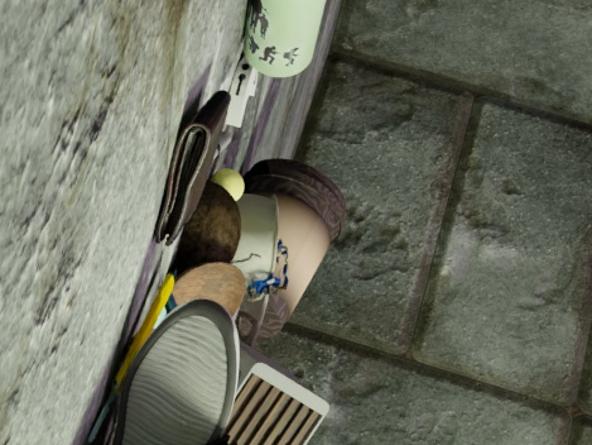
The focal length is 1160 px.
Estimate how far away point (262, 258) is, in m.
1.415
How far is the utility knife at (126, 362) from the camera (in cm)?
105.2
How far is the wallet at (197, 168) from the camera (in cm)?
102.0
